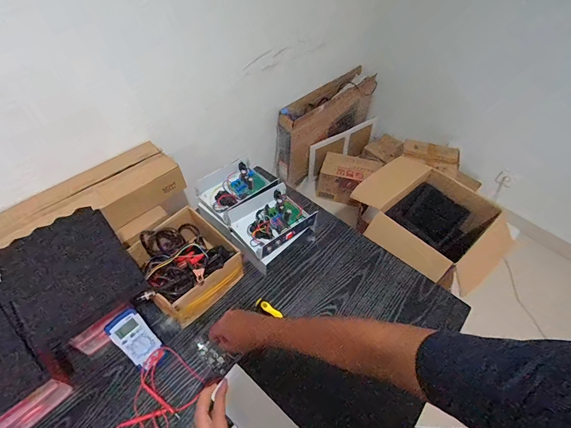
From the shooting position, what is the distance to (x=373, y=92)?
1982 millimetres

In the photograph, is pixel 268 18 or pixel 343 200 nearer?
pixel 268 18

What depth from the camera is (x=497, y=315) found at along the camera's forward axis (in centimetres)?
175.3

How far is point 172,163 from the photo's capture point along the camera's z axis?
1073mm

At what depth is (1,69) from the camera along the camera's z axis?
101.0 cm

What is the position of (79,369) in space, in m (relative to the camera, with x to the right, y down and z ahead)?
(-0.437, 0.329, 0.659)

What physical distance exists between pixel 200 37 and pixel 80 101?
0.565 metres

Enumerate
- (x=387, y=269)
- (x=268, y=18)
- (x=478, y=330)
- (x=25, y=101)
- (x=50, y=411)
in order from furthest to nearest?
(x=478, y=330) → (x=268, y=18) → (x=25, y=101) → (x=387, y=269) → (x=50, y=411)

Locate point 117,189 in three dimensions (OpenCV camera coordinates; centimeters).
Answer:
(-55.3, -8.2, 100.8)

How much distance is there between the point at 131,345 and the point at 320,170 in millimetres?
1397

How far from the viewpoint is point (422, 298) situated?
0.793 meters

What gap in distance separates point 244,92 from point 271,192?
0.886 meters

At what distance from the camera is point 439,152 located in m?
1.688

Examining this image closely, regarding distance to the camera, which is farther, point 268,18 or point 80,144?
point 268,18

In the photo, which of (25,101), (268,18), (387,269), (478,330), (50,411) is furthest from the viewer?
(478,330)

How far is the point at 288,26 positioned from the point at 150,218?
1.211m

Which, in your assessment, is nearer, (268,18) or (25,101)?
(25,101)

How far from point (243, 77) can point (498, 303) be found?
1860 mm

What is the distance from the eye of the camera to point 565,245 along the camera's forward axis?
1806 mm

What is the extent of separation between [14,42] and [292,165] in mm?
1279

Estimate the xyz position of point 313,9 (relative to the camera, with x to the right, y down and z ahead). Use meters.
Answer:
(0.142, -1.023, 1.518)

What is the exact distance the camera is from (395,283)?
0.819 m

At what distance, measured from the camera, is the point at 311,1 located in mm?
1464
